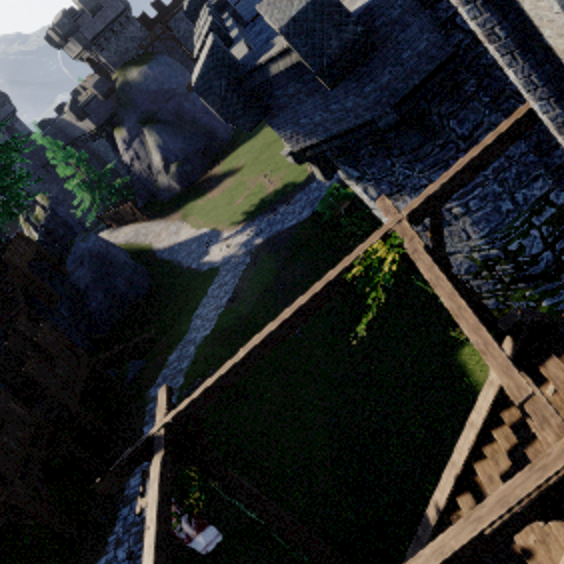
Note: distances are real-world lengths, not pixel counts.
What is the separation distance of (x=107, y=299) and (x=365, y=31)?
3174cm

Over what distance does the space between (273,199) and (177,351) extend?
12.2m

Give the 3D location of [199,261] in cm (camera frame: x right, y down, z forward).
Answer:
(-528, -162, 4127)

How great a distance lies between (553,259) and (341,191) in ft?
50.6

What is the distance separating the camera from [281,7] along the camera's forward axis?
12502 millimetres

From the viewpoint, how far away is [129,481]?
2360 centimetres

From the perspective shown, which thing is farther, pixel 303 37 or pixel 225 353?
pixel 225 353

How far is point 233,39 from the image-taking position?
745 inches

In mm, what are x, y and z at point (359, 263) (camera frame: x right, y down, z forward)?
(1425, -435, 12048)

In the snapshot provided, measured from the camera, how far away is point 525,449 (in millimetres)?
11240

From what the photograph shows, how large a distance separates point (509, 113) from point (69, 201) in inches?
2381

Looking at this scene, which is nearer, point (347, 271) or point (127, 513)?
point (347, 271)

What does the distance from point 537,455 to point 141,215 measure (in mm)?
45226

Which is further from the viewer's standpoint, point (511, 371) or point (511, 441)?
point (511, 441)

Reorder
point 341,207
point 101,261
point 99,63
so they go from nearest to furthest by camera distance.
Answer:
1. point 341,207
2. point 101,261
3. point 99,63

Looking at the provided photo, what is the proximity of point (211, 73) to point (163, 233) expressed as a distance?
116 feet

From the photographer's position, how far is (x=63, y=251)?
41580 millimetres

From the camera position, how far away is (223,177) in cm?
4923

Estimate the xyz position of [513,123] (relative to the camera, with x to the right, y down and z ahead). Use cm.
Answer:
(413, -287, 1110)

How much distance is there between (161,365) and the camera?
31.0 metres

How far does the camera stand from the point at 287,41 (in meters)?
12.4

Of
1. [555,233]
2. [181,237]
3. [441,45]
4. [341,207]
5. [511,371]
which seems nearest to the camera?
[511,371]

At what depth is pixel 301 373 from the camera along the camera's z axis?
25.0 m
